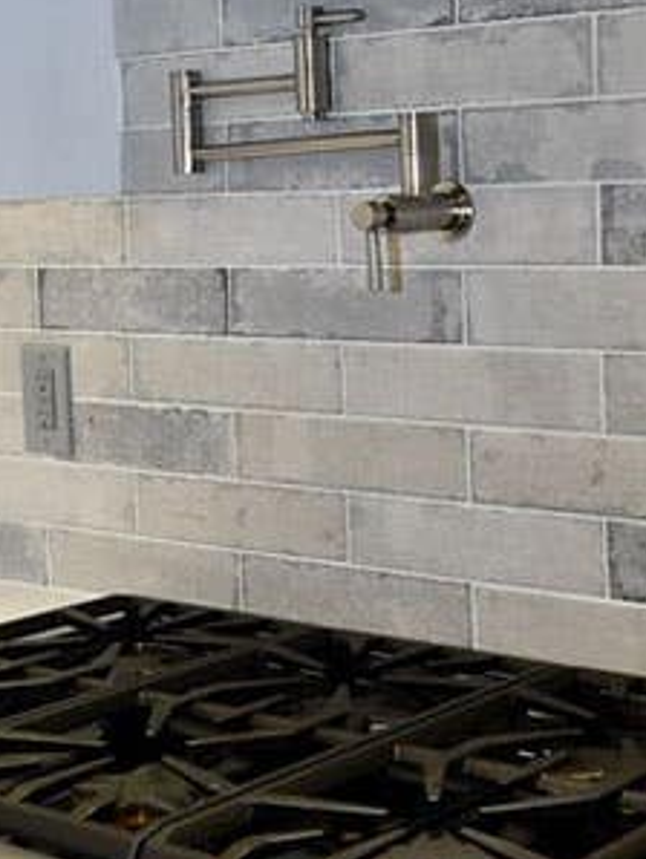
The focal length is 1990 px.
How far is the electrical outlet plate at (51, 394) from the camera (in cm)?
246.7
